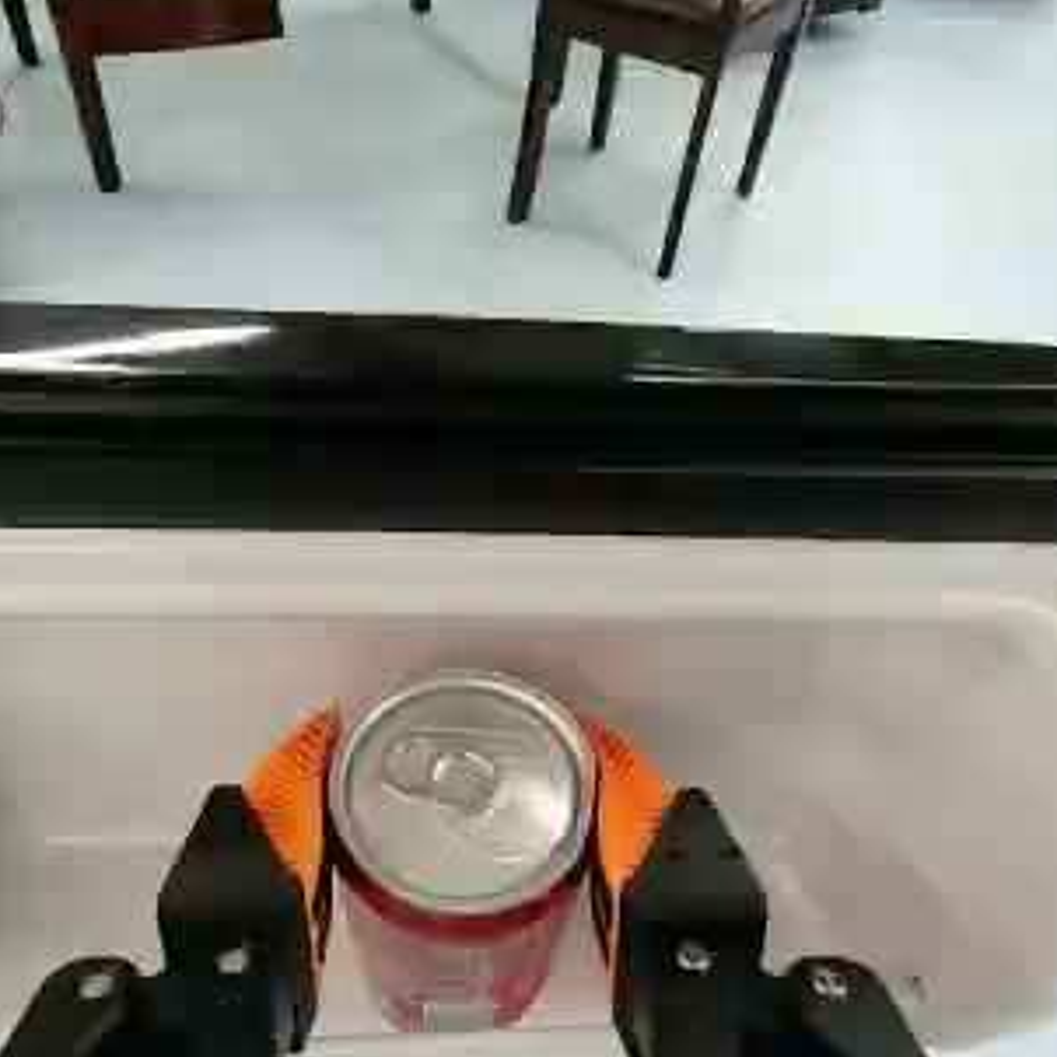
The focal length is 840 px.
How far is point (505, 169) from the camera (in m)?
1.915
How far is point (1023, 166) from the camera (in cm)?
209.0
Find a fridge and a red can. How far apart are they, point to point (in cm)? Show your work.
Fridge: pixel (36, 565), depth ~ 14.7 cm
Red can: pixel (463, 768), depth ~ 16.5 cm
Difference across the image ~ 8.5 cm
Depth difference = 16.5 - 14.7 = 1.8 cm
Total distance = sqrt(difference across the image**2 + depth difference**2) = sqrt(8.5**2 + 1.8**2) = 8.7 cm
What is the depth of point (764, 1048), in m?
0.117
